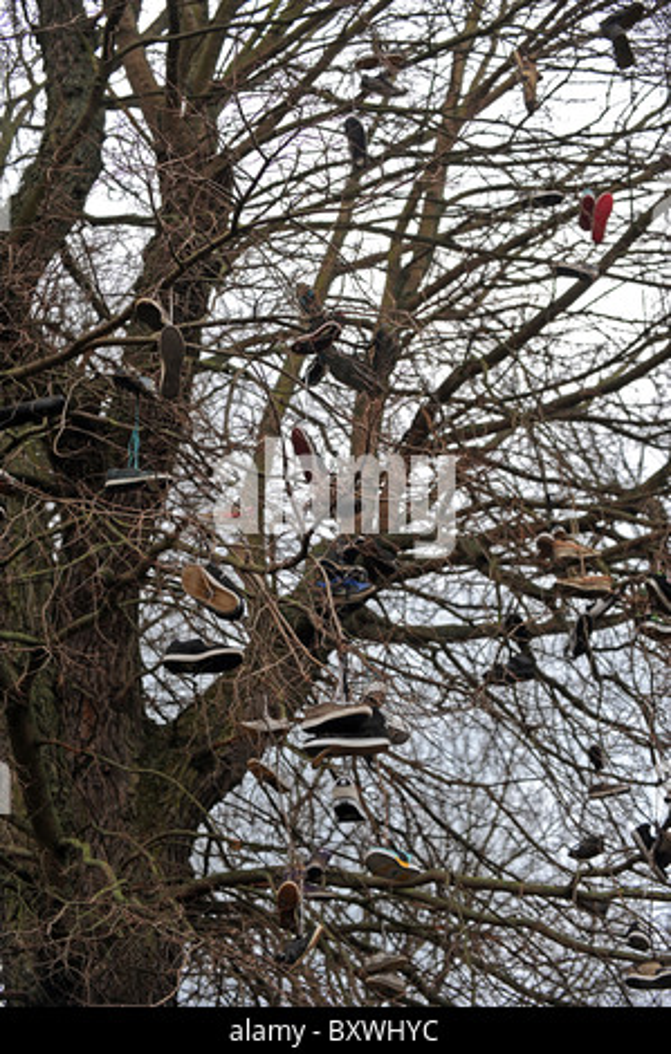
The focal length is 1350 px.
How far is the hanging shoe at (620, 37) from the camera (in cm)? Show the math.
Edges: (635, 2), (620, 69)
True span across the view ≈ 33.3 cm
Span in the image = √((635 − 620)² + (69 − 2)²) = 69 px
Depth = focal length × true span / span in the image = 1350 × 33.3 / 69 = 651.5 cm
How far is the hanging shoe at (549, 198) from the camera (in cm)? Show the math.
Edges: (530, 200), (564, 197)
True span across the view ≈ 17.0 cm
Span in the image = √((564 − 530)² + (200 − 197)²) = 34 px
Depth = focal length × true span / span in the image = 1350 × 17.0 / 34 = 675.0 cm
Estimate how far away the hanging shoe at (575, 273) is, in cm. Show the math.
Edges: (551, 268), (598, 275)
True span across the view ≈ 23.6 cm
Span in the image = √((598 − 551)² + (275 − 268)²) = 48 px
Depth = focal length × true span / span in the image = 1350 × 23.6 / 48 = 663.8 cm
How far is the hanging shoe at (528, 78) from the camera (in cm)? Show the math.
Edges: (517, 50), (531, 115)
True span across the view ≈ 32.8 cm
Span in the image = √((531 − 517)² + (115 − 50)²) = 66 px
Depth = focal length × true span / span in the image = 1350 × 32.8 / 66 = 670.9 cm
